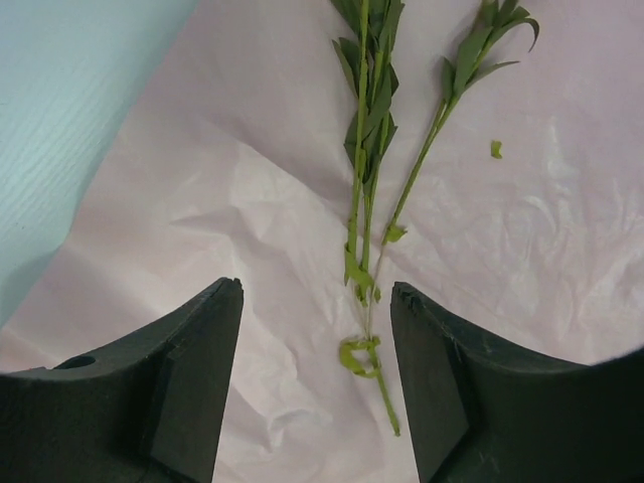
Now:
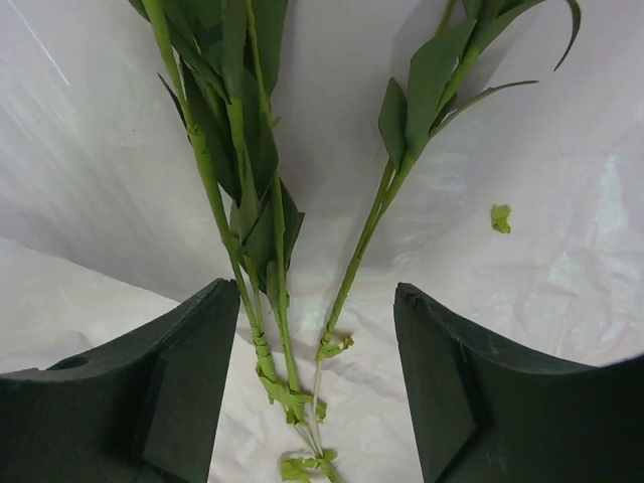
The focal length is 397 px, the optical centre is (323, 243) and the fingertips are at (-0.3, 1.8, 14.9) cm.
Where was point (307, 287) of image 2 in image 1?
[384, 188]
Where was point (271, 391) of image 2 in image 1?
[349, 268]
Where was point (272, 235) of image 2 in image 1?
[380, 139]
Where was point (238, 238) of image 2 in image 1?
[357, 141]
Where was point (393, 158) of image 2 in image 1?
[446, 98]
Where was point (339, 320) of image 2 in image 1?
[399, 218]
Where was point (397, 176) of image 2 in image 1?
[447, 109]
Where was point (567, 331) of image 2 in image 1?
[534, 236]
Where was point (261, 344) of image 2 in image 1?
[352, 228]
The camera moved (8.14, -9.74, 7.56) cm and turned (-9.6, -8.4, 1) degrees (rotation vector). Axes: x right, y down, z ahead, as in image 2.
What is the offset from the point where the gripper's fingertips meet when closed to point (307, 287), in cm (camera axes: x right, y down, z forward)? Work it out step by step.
Same point in image 1: (384, 188)
Lens distortion: small
With the camera's turn undone = (384, 188) rotated by (9.6, 8.4, -1) degrees = (448, 113)
Parallax in y = 113 − 287 = -174 px
Pixels from centre = 113 − 243 = -130 px
Depth = (focal length × move down − pixels from centre × move ahead) / parallax = (397 × (-9.74) − (-130) × 7.56) / (-174) = (-3866.78 − (-982.8)) / (-174) = -2883.98 / (-174) = 16.6 cm
Right of the camera = (x − centre x) × depth / focal length = (307 − 323) × 16.6 / 397 = -0.7 cm
Down from the camera = (y − centre y) × depth / focal length = (287 − 243) × 16.6 / 397 = 1.8 cm
Offset = (right, down, depth) − fingertips = (-0.7, 1.8, 16.6) − (-0.3, 1.8, 14.9) = (-0.4, 0.0, 1.7) cm
Between the fingers? maybe
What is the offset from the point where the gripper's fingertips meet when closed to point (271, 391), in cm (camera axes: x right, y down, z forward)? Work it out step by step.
Same point in image 1: (349, 268)
Lens distortion: small
With the camera's turn undone = (349, 268) rotated by (9.6, 8.4, -1) degrees = (409, 200)
Parallax in y = 200 − 391 = -191 px
Pixels from centre = 200 − 243 = -43 px
Depth = (focal length × move down − pixels from centre × move ahead) / parallax = (397 × (-9.74) − (-43) × 7.56) / (-191) = (-3866.78 − (-325.08)) / (-191) = -3541.7 / (-191) = 18.5 cm
Right of the camera = (x − centre x) × depth / focal length = (271 − 323) × 18.5 / 397 = -2.4 cm
Down from the camera = (y − centre y) × depth / focal length = (391 − 243) × 18.5 / 397 = 6.9 cm
Offset = (right, down, depth) − fingertips = (-2.4, 6.9, 18.5) − (-0.3, 1.8, 14.9) = (-2.1, 5.1, 3.6) cm
Between the fingers? no
